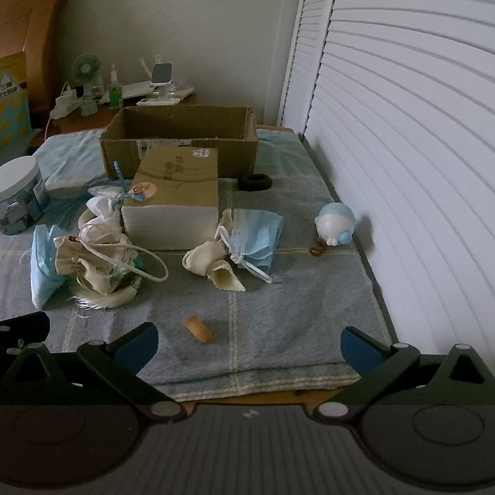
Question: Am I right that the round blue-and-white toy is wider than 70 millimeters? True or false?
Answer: False

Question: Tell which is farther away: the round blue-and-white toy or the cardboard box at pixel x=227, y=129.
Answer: The cardboard box

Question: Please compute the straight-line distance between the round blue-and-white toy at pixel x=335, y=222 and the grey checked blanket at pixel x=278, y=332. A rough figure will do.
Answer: About 140 millimeters

